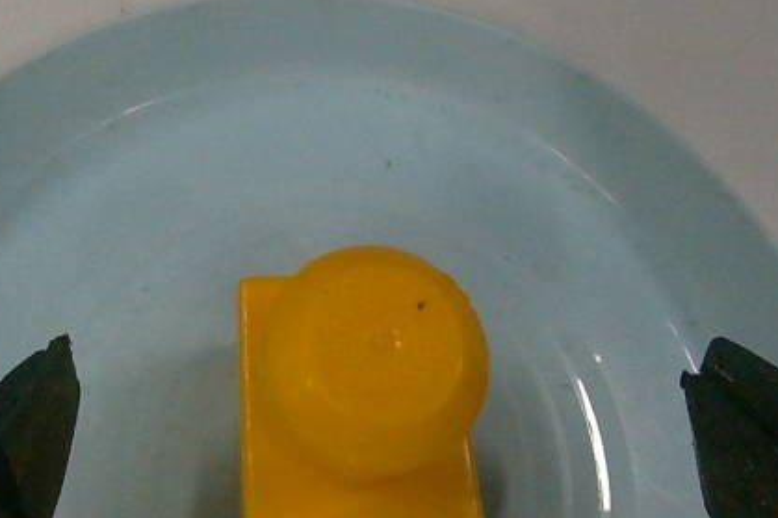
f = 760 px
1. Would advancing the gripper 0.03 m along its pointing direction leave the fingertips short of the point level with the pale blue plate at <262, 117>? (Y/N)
Y
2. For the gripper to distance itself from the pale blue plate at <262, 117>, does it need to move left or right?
Right
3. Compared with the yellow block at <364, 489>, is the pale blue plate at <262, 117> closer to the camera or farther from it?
Farther
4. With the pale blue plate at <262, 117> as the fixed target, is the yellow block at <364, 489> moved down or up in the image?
Up
